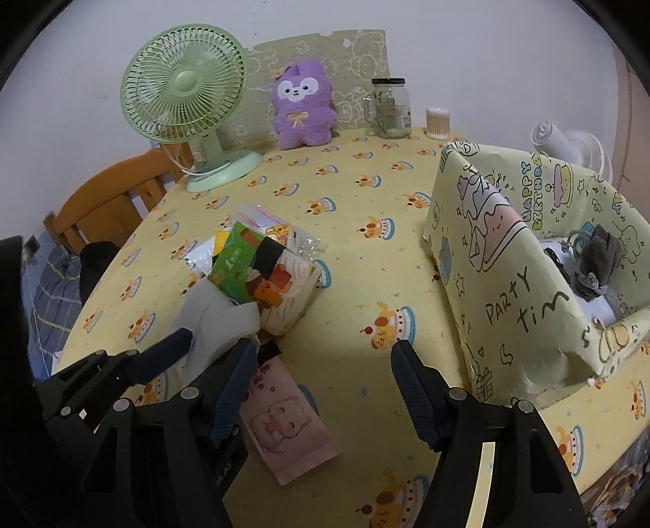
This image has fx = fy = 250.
Who is nearer to the camera, the open box at (499, 280) or the flat pink sachet at (284, 423)? Answer in a sentence.
When the open box at (499, 280) and the flat pink sachet at (284, 423) are compared by distance to the camera, the closer is the open box.
Who is nearer to the camera, the surface at (301, 152) or the surface at (261, 194)? Answer in a sentence.
When the surface at (301, 152) and the surface at (261, 194) are compared by distance to the camera, the closer is the surface at (261, 194).
Who is nearer to the camera, the surface at (394, 384) or the surface at (321, 446)? Answer in a sentence.
When the surface at (394, 384) and the surface at (321, 446) are compared by distance to the camera, the closer is the surface at (321, 446).
Who is nearer to the camera, the surface at (166, 179) or the surface at (336, 492)? Answer in a sentence.
When the surface at (166, 179) and the surface at (336, 492) are compared by distance to the camera, the closer is the surface at (336, 492).
i need the depth for the surface at (306, 377)
Answer in a sentence.
The surface at (306, 377) lies at roughly 15.1 cm from the camera.
Calculate the distance from the surface at (261, 194) to the flat pink sachet at (284, 423). Answer in a sentence.
Measured point to point, the surface at (261, 194) and the flat pink sachet at (284, 423) are 31.7 cm apart.
